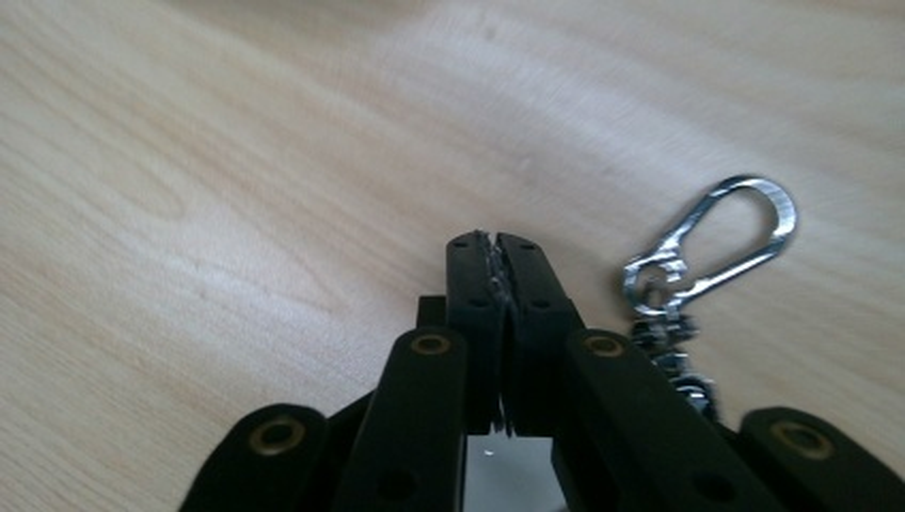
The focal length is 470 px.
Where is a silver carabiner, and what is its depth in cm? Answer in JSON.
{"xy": [664, 259], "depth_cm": 11.4}
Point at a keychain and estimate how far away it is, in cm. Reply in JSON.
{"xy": [664, 327], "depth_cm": 11.3}
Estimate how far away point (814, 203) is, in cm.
11.2
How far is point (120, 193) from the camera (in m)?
0.12
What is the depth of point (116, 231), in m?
0.12
